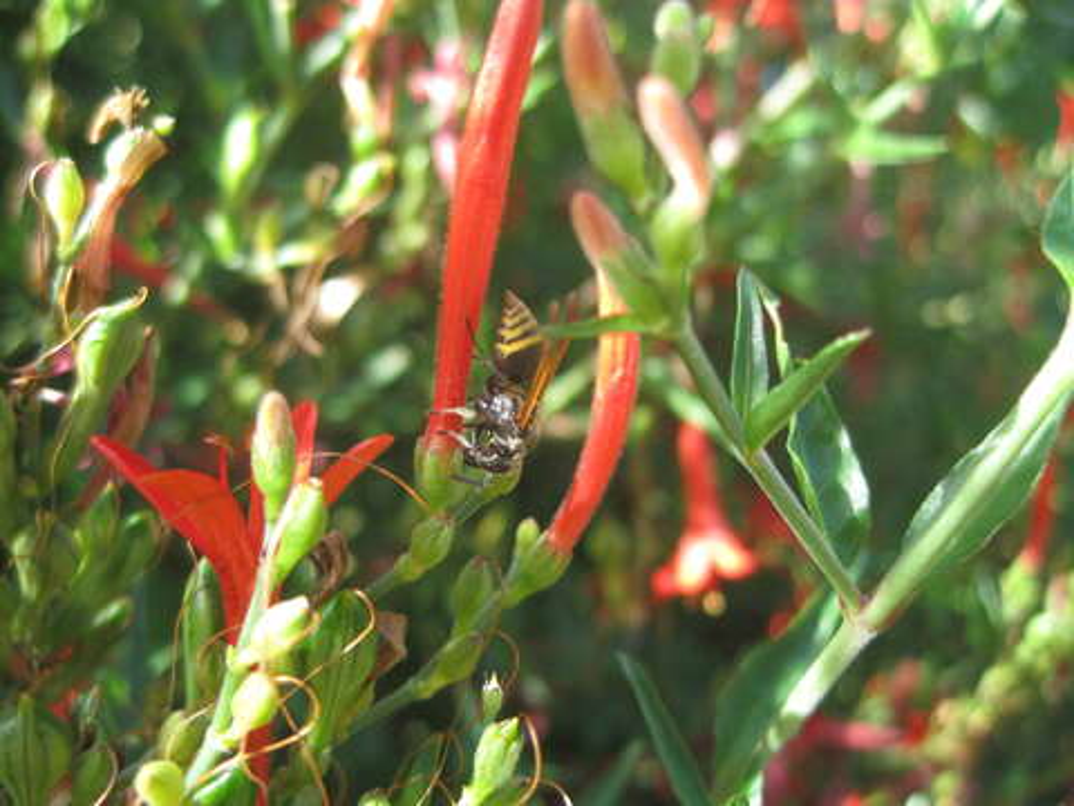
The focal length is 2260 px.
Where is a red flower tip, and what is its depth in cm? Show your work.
Pixel: (600, 426)
Edges: (567, 554), (618, 296)
Apparent size = sqrt((618 - 567)^2 + (554 - 296)^2) = 263 px
Real size: about 2.1 cm
Depth = focal length * real size / apparent size = 2260 * 2.1 / 263 = 18.0 cm
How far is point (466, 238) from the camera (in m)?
0.181
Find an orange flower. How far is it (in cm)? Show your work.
Pixel: (701, 529)
Edges: (699, 428), (703, 592)
Apparent size = sqrt((703 - 699)^2 + (592 - 428)^2) = 164 px
Real size: about 2.0 cm
Depth = focal length * real size / apparent size = 2260 * 2.0 / 164 = 27.6 cm
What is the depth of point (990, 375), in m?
0.318
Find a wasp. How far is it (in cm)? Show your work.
Pixel: (511, 390)
Edges: (486, 469), (531, 312)
Apparent size = sqrt((531 - 486)^2 + (469 - 312)^2) = 163 px
Real size: about 1.3 cm
Depth = focal length * real size / apparent size = 2260 * 1.3 / 163 = 18.0 cm
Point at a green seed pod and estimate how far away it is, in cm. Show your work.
Pixel: (95, 381)
Edges: (50, 489), (133, 298)
Apparent size = sqrt((133 - 50)^2 + (489 - 298)^2) = 208 px
Real size: about 1.7 cm
Depth = focal length * real size / apparent size = 2260 * 1.7 / 208 = 18.5 cm
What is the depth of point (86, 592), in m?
0.189
